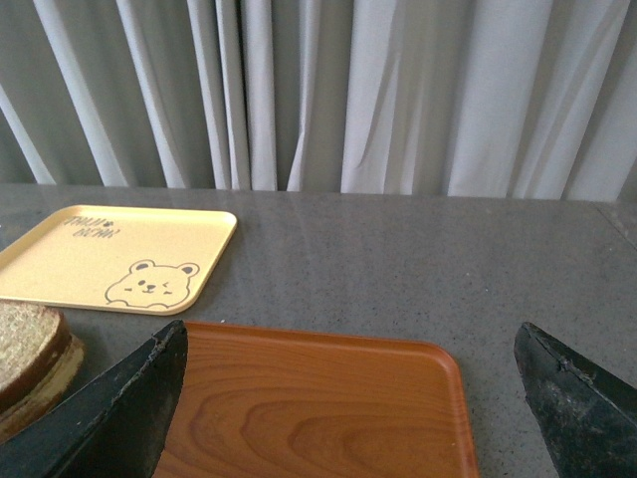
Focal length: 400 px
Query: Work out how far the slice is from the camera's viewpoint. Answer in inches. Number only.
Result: 12.4
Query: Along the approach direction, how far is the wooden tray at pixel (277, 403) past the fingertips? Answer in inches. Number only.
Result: 6.3
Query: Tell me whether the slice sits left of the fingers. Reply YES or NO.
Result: YES.
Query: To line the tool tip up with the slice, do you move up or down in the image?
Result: down
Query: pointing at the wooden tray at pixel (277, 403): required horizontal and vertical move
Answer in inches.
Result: 1.8 left, 9.1 down
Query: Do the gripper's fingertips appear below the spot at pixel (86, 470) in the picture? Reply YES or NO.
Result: NO.
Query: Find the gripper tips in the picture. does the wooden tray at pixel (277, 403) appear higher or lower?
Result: Lower.
